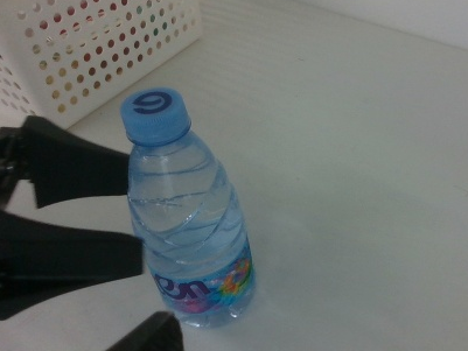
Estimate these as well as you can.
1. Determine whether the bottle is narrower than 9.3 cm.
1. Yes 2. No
1
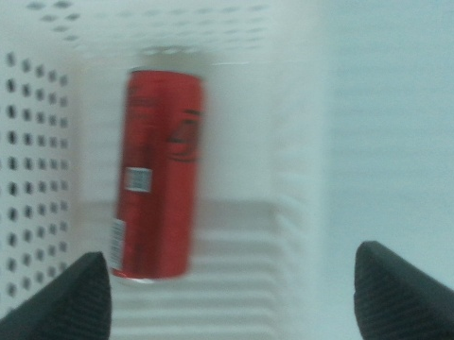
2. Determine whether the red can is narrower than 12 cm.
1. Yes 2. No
1
